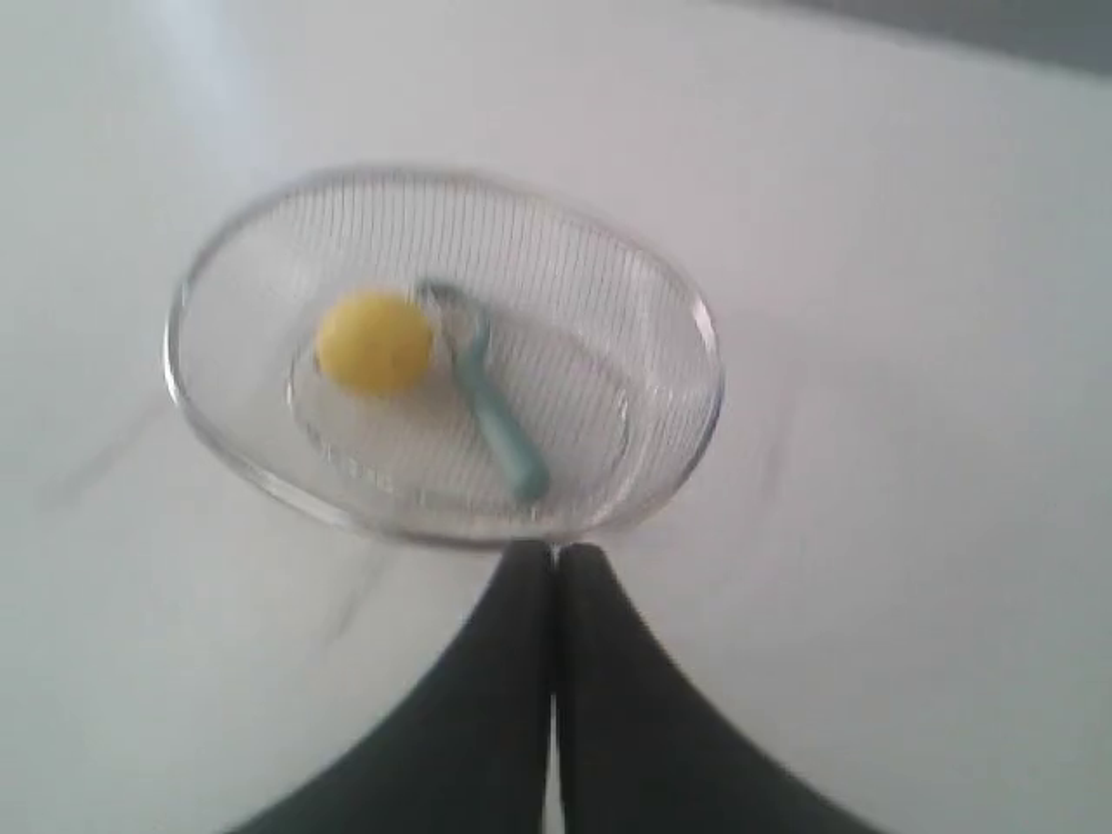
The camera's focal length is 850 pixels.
Looking through the camera, the lemon at x=376, y=334 is about 0.475 metres away.
Measured across, the lemon at x=376, y=334 comes to 0.065 metres.
Relative to the camera, the teal handle at x=515, y=452 sits at a depth of 0.482 metres.
